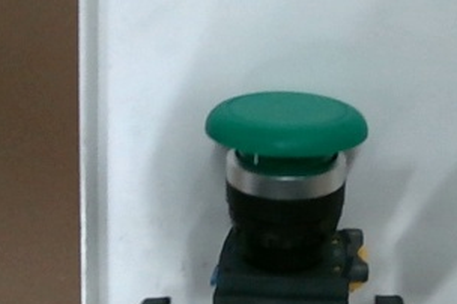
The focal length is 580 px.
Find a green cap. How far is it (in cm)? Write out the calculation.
Location: (271, 124)
Edge pixels: (206, 126), (366, 126)
Apparent size = 366 - 206 = 160 px
Physical size ≈ 4.3 cm
Distance = focal length × physical size / apparent size = 580 × 4.3 / 160 = 15.6 cm
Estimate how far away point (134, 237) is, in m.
0.18
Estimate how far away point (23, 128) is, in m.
0.25
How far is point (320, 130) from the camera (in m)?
0.15
